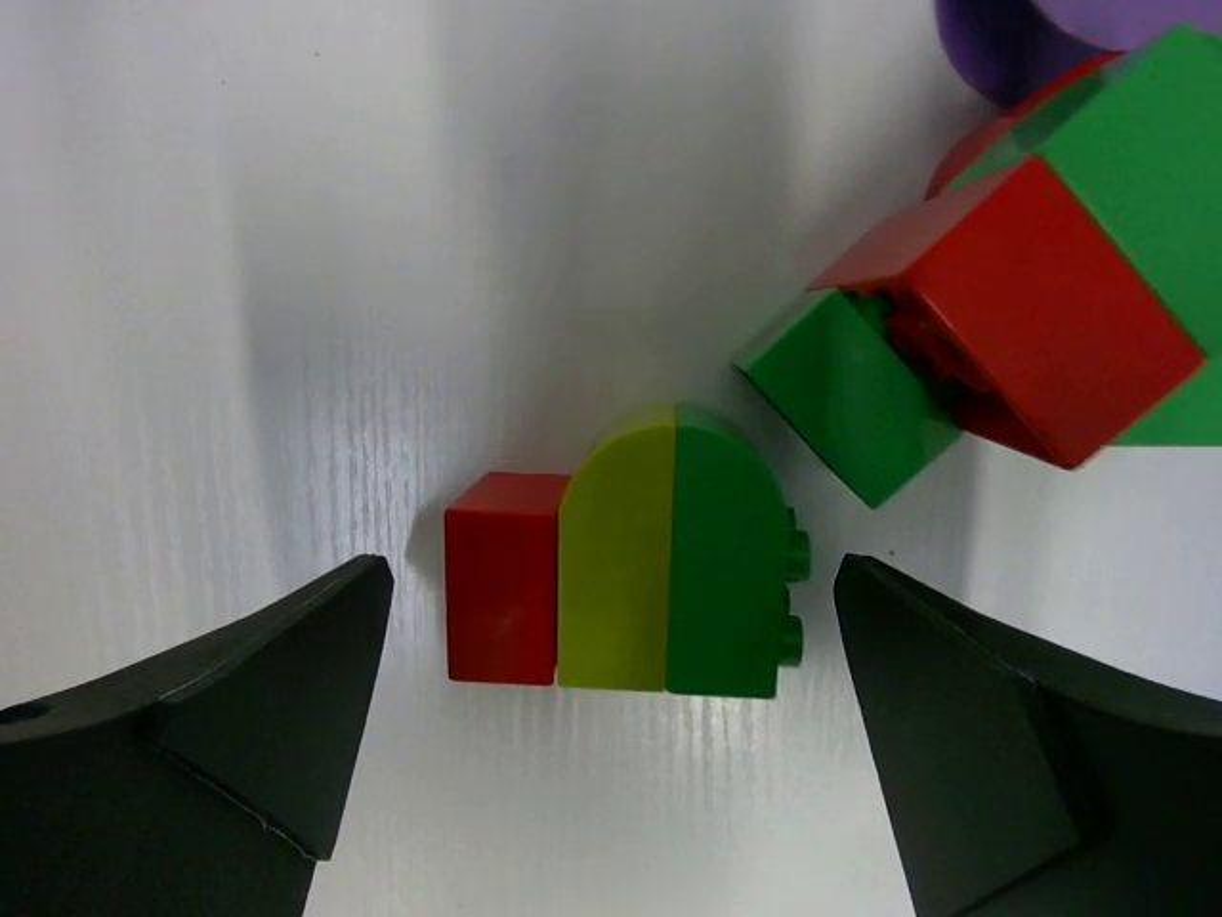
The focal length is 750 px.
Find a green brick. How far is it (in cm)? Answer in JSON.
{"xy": [825, 367], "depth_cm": 11.7}
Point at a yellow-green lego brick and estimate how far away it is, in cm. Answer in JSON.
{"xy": [617, 505], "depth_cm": 12.4}
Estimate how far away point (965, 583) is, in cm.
15.5
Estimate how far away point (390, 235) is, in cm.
14.7
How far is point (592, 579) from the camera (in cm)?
12.7
